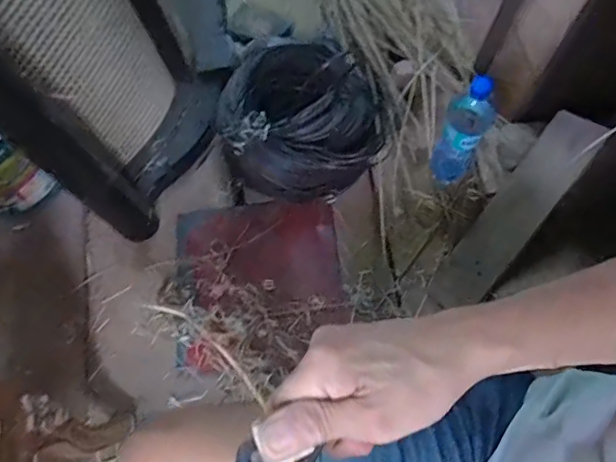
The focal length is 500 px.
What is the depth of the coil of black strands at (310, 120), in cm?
98.0
